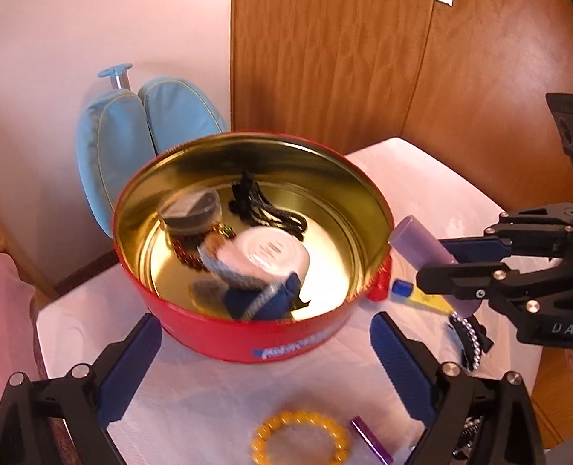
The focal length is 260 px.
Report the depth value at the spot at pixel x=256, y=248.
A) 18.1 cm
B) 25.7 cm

B

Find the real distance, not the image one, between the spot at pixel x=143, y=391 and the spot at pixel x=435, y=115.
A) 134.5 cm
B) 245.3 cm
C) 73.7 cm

C

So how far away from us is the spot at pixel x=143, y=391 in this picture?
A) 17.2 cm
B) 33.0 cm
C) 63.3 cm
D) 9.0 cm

A

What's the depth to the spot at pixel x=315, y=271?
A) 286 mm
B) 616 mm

A

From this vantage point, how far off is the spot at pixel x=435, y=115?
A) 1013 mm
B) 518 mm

B

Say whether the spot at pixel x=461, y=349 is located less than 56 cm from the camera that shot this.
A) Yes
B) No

A

